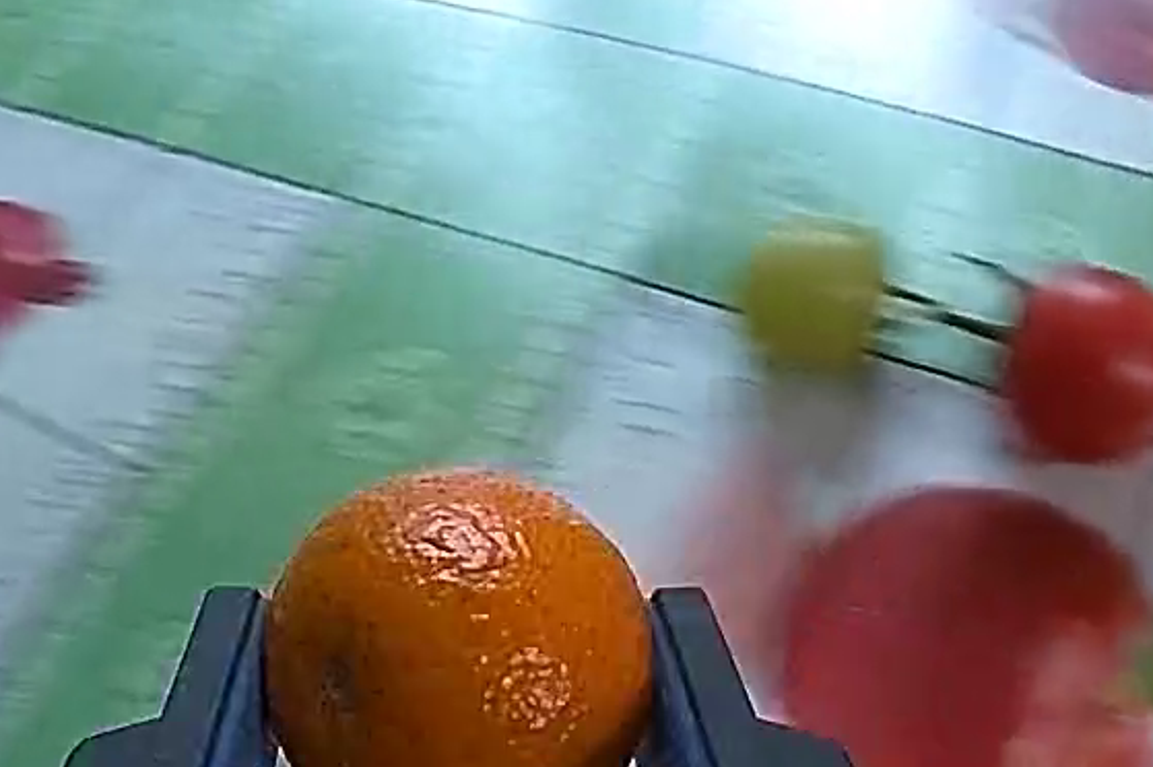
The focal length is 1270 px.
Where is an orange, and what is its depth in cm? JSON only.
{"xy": [460, 631], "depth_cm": 10.1}
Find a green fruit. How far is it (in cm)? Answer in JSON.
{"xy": [815, 287], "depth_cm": 19.2}
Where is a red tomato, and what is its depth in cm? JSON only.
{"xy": [1102, 372], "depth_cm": 16.2}
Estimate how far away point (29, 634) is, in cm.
19.8
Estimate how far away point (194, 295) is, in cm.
24.0
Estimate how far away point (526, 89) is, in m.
0.26
